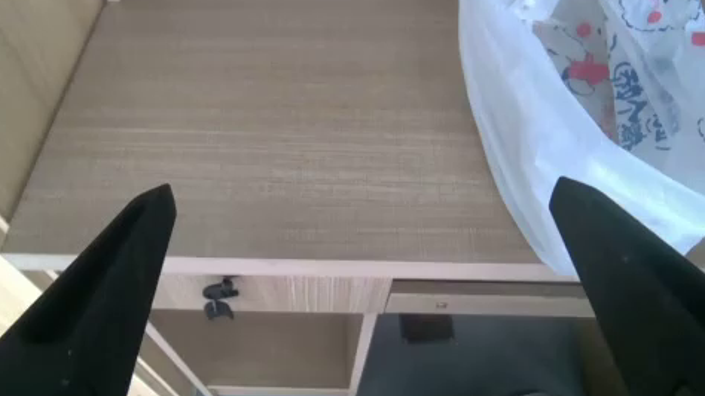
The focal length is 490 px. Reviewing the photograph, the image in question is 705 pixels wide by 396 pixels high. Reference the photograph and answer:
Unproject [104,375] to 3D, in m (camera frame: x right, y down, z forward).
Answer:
(-0.045, 0.033, 0.085)

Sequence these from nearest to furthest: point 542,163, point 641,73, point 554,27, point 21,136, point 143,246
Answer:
point 143,246
point 542,163
point 21,136
point 641,73
point 554,27

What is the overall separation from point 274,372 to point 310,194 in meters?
0.602

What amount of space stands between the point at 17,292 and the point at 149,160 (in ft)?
0.618

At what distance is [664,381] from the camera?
9.0 cm

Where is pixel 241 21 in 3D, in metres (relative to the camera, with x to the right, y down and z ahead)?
(-0.122, -0.193, 0.543)

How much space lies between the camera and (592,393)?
102.3cm

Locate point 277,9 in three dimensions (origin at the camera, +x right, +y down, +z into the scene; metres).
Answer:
(-0.085, -0.211, 0.560)

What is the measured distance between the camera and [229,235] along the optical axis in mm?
382

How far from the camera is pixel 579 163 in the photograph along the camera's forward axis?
12.55 inches

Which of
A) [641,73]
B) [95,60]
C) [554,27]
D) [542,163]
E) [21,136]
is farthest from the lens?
[554,27]

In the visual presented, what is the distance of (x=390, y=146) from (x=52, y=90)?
12.57 inches

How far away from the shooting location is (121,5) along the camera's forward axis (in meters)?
0.544

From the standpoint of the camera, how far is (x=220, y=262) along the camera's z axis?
1.223 feet

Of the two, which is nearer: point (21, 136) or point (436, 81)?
point (21, 136)

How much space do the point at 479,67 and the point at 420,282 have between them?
20.4 centimetres

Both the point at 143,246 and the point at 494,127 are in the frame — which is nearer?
the point at 143,246

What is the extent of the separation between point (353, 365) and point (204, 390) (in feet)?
1.014

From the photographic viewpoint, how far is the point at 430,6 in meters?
0.581

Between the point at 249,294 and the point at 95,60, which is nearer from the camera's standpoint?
the point at 249,294

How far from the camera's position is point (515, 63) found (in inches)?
14.26

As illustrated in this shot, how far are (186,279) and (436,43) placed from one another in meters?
0.353

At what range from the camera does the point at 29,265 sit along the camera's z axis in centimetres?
36.9
